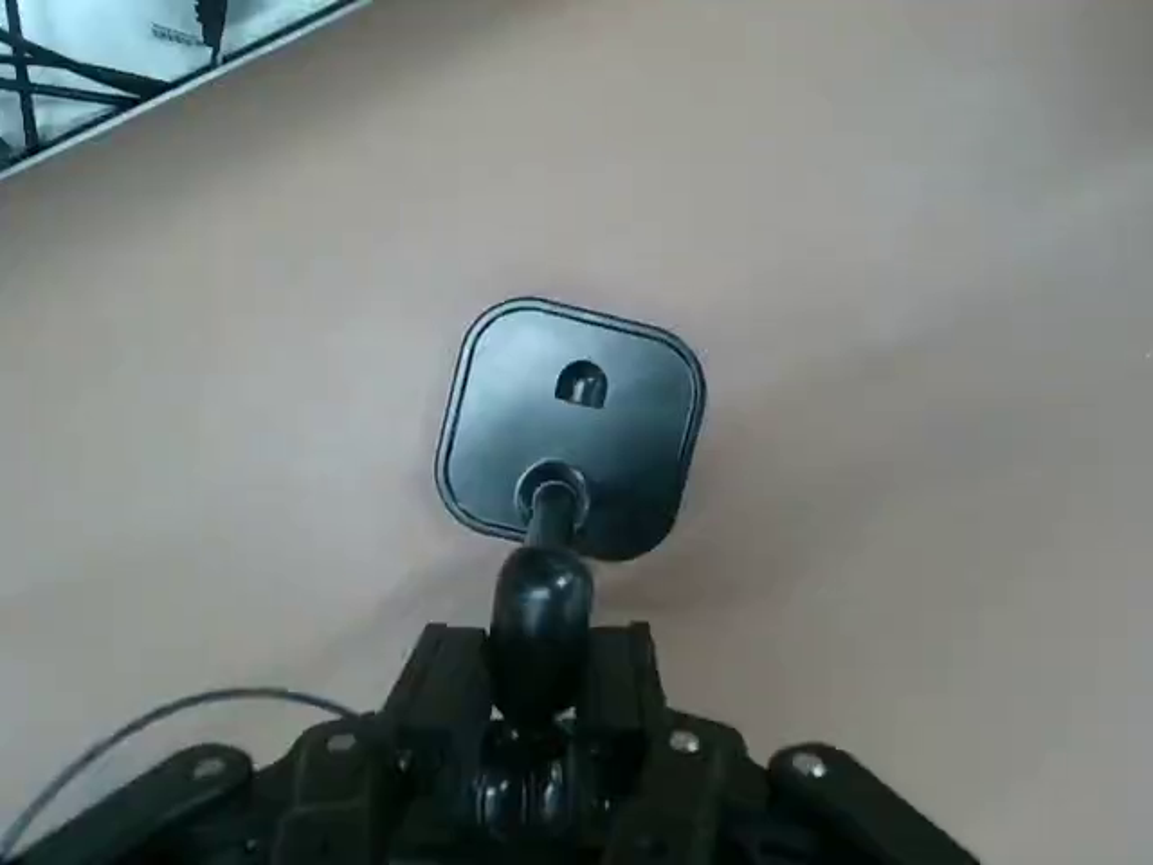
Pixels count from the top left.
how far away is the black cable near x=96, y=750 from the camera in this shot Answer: 36.4 centimetres
